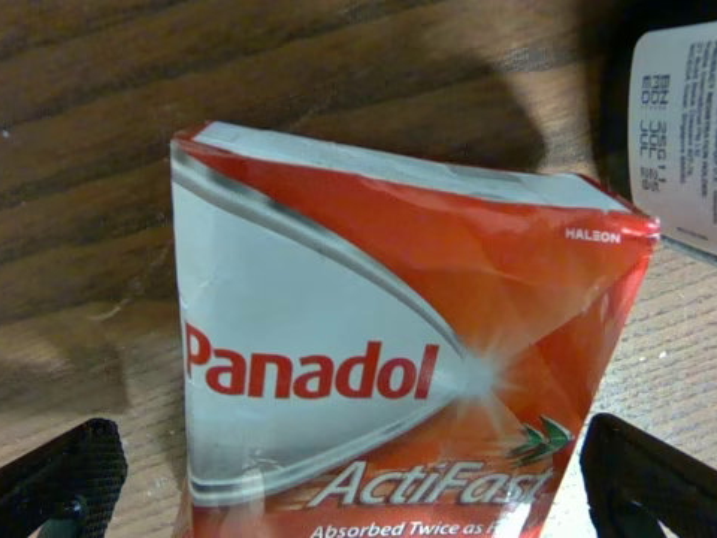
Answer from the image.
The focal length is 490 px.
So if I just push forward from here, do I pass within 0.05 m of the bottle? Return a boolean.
false
